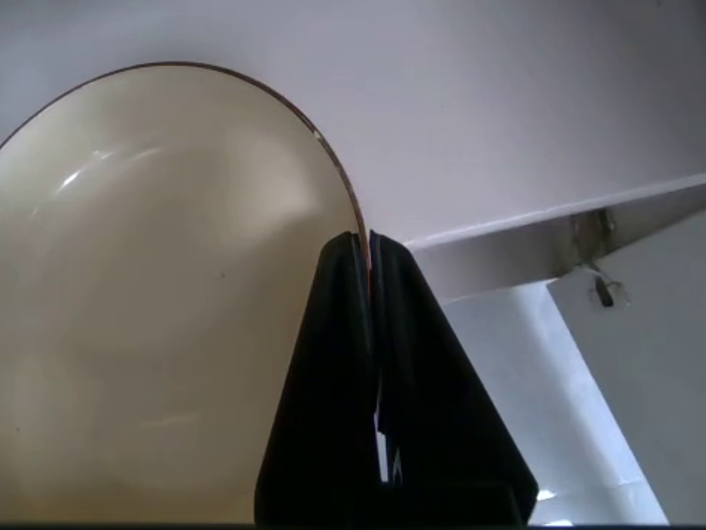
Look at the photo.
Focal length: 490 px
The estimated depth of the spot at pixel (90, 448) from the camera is 0.144 meters.
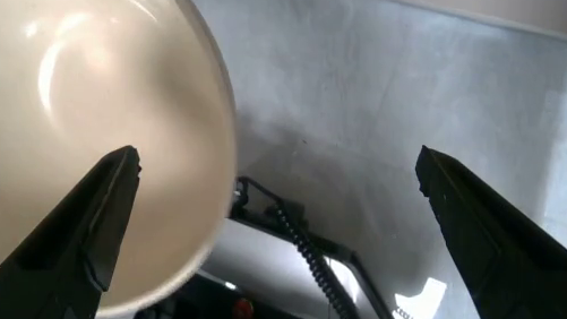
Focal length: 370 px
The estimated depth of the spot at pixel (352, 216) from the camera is 0.696 meters.
